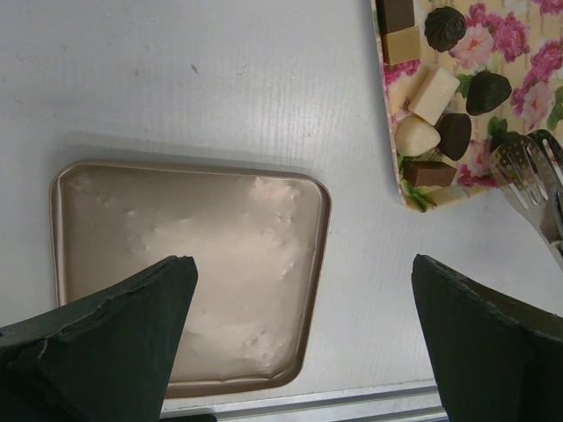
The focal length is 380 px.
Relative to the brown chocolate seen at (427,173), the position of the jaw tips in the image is lower.
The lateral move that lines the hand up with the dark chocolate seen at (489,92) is 14.0 centimetres to the right.
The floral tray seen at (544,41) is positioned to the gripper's right.
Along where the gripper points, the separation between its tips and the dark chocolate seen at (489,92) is 17.4 centimetres.
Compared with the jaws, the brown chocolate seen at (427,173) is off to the right.
